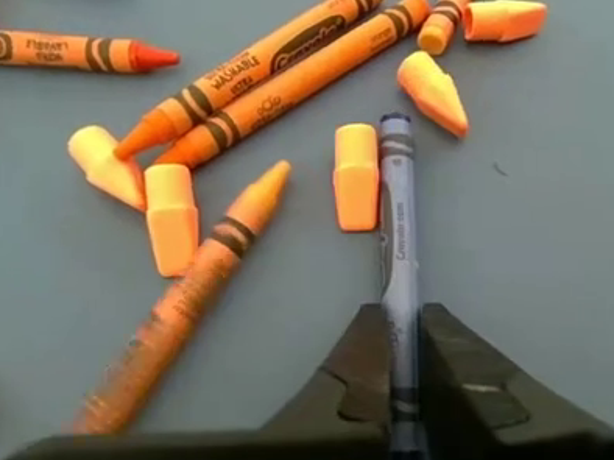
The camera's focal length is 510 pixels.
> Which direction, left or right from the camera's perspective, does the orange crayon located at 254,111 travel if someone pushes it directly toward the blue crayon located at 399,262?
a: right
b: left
a: right
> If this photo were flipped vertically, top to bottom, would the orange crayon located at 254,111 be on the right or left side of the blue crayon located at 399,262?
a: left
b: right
a: left
